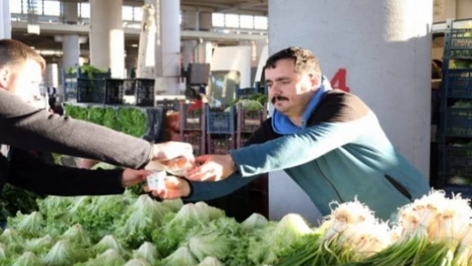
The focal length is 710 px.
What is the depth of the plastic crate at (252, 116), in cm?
622.7
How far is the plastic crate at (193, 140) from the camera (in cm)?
673.8
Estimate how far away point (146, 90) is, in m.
8.625
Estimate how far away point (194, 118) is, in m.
6.777
